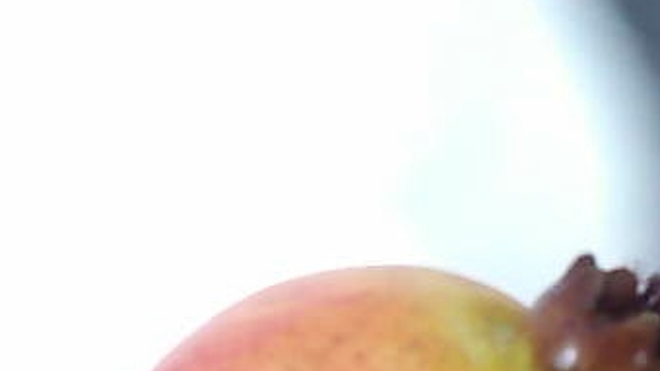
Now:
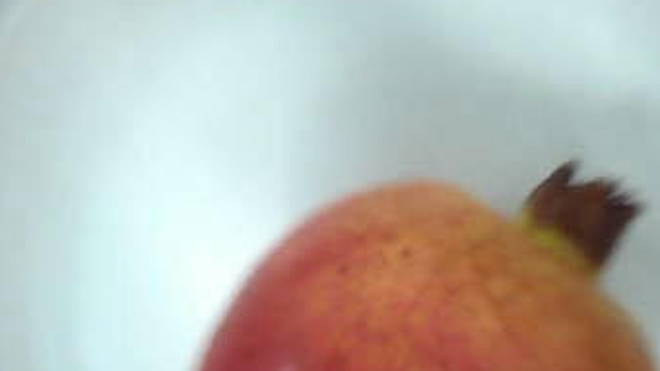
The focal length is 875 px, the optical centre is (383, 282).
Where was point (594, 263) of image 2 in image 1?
moved
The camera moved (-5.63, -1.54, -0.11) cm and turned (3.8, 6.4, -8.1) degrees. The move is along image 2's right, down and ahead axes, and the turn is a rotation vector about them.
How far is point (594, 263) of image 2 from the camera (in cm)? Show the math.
In image 1: it moved, so can't triangulate
Depth ~ 13.7 cm
